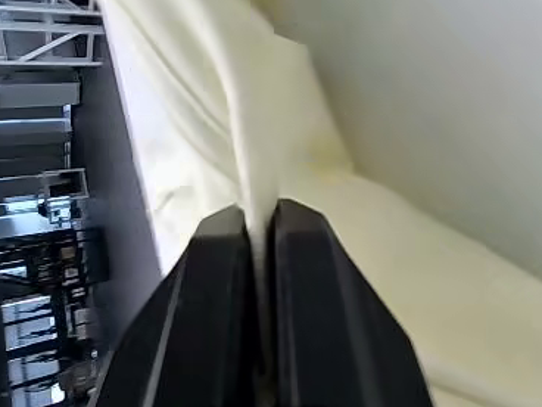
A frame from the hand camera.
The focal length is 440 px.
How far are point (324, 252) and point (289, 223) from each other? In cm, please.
1.0
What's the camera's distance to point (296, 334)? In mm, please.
60
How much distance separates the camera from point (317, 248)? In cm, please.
7.1
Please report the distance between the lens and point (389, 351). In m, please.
0.059
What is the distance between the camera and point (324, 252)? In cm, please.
7.0
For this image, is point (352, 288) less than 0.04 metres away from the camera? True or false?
False.
